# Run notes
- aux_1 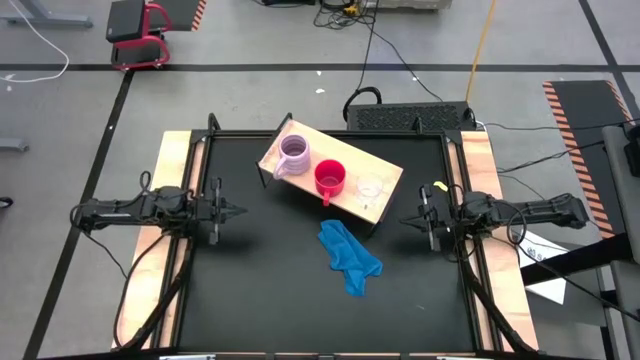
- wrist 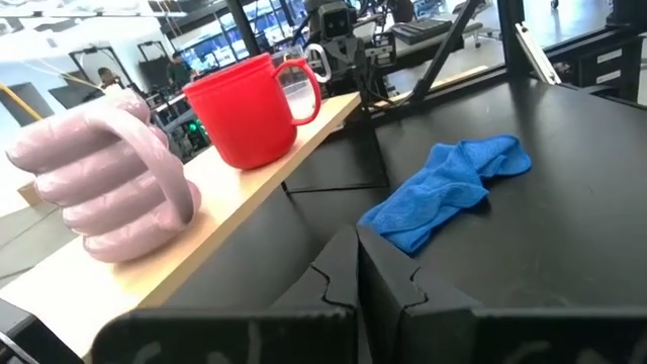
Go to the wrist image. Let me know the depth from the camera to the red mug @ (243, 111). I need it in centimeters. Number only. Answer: 28.5
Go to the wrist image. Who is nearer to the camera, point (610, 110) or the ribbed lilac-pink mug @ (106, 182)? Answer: ribbed lilac-pink mug @ (106, 182)
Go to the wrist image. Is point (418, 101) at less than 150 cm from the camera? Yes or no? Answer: Yes.
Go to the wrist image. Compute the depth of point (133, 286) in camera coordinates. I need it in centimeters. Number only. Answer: 20.7
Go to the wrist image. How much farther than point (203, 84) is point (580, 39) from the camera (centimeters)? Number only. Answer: 41.9
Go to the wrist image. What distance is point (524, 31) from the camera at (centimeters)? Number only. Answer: 65.3
